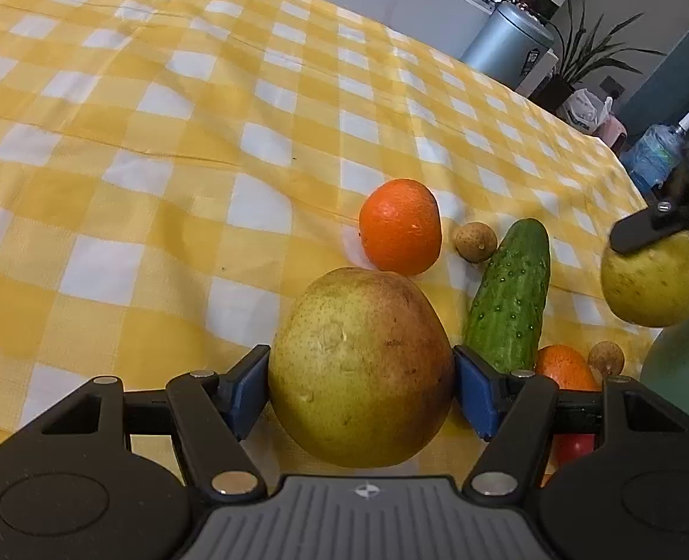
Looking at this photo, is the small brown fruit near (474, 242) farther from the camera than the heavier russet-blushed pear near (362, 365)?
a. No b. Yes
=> b
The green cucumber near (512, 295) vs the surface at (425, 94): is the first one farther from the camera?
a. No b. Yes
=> a
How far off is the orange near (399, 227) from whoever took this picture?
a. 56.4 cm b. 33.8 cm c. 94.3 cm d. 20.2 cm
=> d
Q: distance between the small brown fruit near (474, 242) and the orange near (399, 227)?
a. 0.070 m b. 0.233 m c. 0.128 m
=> a
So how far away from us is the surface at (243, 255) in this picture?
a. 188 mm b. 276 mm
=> a
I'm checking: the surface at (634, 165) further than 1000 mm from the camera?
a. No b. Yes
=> b
